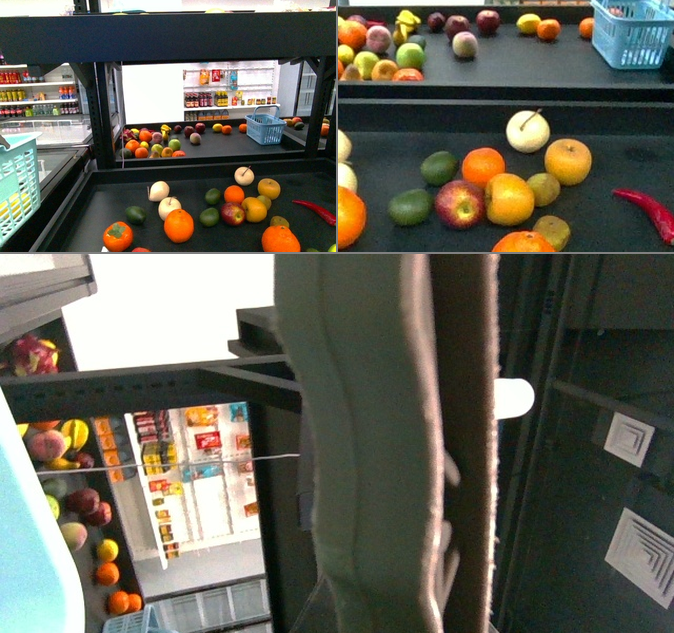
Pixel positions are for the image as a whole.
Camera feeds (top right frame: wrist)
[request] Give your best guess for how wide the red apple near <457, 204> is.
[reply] Approx. 78 millimetres
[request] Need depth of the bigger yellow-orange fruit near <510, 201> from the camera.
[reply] Approx. 733 millimetres
